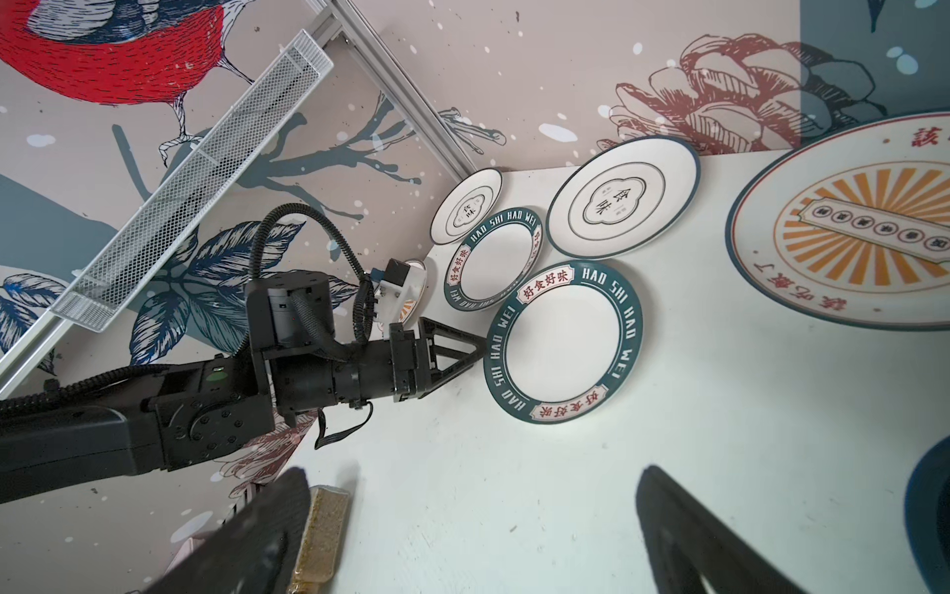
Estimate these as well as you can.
Question: Depth comparison between the top plate at column 836, row 225 and the lettered plate at column 565, row 332: which is farther?
Answer: the lettered plate

Question: What's the actual width across the lettered plate at column 565, row 332?
Answer: roughly 17.8 cm

